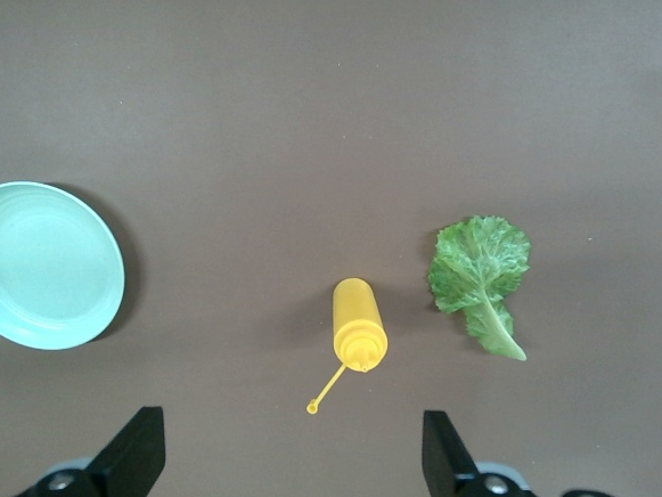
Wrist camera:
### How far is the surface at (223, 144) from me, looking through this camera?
48cm

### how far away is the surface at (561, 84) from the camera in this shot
47cm

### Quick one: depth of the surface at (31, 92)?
47cm

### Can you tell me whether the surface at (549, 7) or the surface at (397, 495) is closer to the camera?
the surface at (549, 7)

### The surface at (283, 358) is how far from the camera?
54cm

